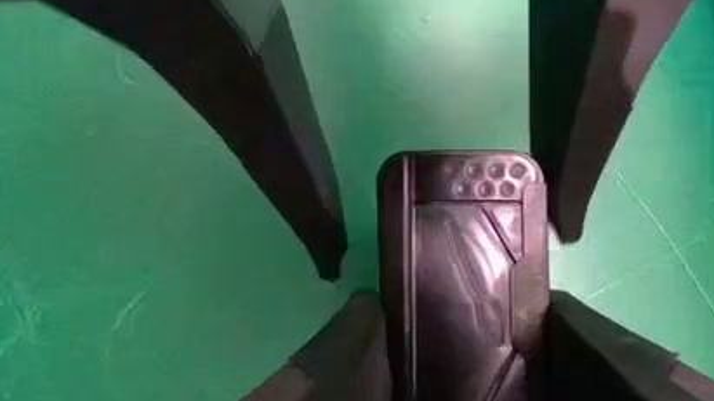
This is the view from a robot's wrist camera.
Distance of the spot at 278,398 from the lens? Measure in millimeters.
Approximately 66 millimeters.
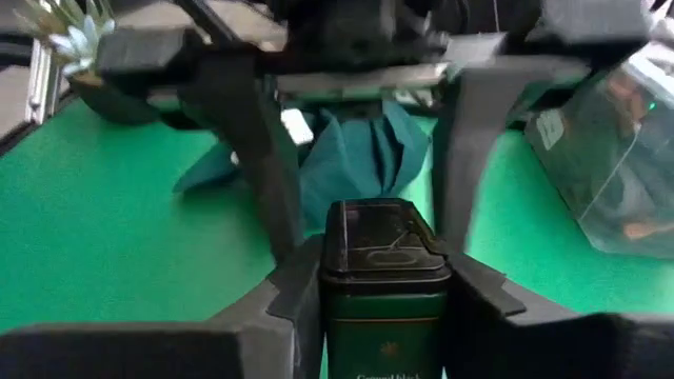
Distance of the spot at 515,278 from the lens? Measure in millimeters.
Approximately 297 millimeters.
